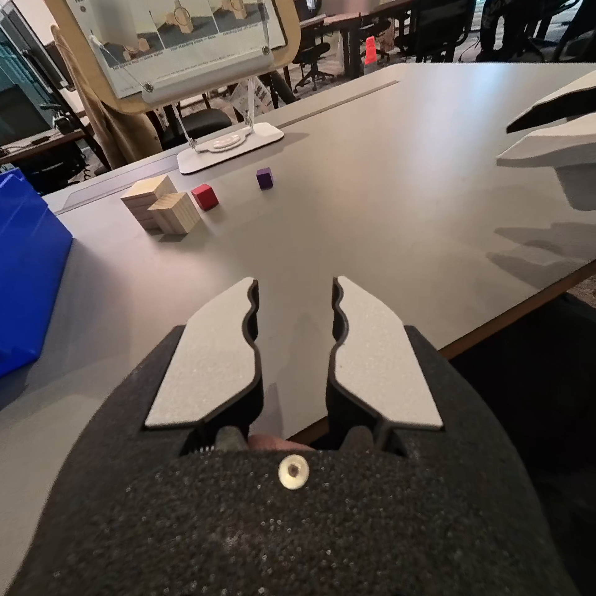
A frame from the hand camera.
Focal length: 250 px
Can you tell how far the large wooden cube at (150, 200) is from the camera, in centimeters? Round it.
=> 33 cm
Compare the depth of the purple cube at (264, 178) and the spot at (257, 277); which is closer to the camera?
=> The spot at (257, 277)
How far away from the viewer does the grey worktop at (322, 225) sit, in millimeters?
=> 282 mm
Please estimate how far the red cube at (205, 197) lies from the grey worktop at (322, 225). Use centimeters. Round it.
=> 19 cm
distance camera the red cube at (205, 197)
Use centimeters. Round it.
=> 36 cm
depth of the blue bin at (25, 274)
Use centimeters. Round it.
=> 27 cm
